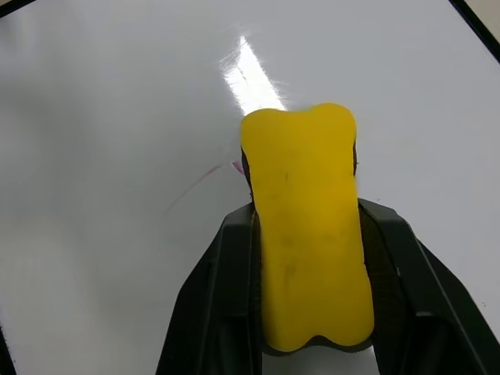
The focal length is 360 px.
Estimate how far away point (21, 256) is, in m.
0.121
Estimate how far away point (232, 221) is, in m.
0.083
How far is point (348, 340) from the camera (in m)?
0.076
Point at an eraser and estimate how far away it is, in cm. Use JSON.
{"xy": [305, 229], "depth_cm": 8.4}
